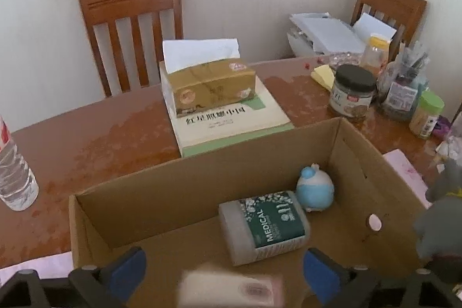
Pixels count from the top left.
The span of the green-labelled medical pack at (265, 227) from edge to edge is nine centimetres.
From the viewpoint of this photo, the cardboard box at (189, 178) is twenty-eight centimetres away.
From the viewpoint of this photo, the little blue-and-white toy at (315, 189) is thirty-two centimetres away.
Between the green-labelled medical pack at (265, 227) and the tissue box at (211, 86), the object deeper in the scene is the tissue box.
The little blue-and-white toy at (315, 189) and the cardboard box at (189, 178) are fourteen centimetres apart.
